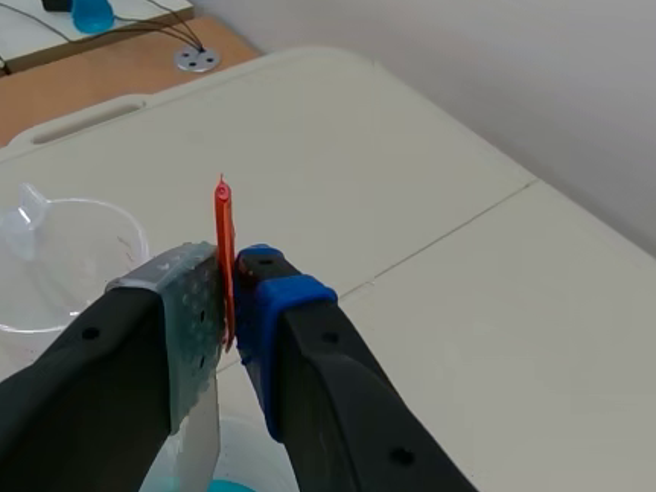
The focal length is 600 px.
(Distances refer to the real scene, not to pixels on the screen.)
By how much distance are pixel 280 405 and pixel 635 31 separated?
57.5cm

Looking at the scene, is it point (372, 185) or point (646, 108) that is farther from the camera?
point (646, 108)

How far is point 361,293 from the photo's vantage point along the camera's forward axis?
16.50 inches

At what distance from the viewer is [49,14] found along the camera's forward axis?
1.000 meters

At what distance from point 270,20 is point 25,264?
0.732 meters

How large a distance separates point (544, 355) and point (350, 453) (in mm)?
367

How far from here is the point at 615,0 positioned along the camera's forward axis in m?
0.553

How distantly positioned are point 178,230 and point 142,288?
34.6cm

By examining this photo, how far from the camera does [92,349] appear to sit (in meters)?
0.082

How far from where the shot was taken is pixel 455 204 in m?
0.486

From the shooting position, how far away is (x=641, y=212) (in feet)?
2.039

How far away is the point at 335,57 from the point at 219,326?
1.722ft

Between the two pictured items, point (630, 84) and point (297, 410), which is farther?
point (630, 84)

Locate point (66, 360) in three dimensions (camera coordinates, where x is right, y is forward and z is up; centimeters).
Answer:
(-3.6, 7.9, -1.6)

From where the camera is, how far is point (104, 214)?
12.88 inches

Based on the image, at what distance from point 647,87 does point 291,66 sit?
0.332 m

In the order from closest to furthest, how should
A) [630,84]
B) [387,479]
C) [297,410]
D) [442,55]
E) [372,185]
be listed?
[387,479] < [297,410] < [372,185] < [630,84] < [442,55]

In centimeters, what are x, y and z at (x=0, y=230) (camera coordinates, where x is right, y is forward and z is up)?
(-17.9, 31.3, 0.8)

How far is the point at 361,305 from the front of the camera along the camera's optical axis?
412 millimetres

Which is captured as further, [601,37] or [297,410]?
[601,37]

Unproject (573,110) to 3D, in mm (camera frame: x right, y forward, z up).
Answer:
(251, 630, 139)

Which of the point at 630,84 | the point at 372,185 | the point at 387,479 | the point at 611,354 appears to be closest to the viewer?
the point at 387,479

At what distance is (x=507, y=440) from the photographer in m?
0.359
